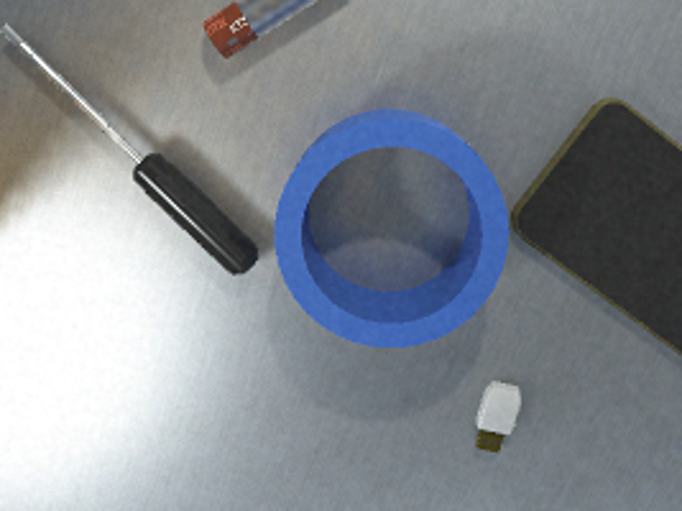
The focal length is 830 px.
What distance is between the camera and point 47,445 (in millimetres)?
431

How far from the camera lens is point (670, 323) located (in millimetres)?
396

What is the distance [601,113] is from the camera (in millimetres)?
373

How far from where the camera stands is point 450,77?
1.244 feet

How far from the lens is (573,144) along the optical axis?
37.6cm

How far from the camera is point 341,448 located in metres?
0.426

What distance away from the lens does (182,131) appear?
1.277 ft

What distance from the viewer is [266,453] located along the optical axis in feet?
1.406
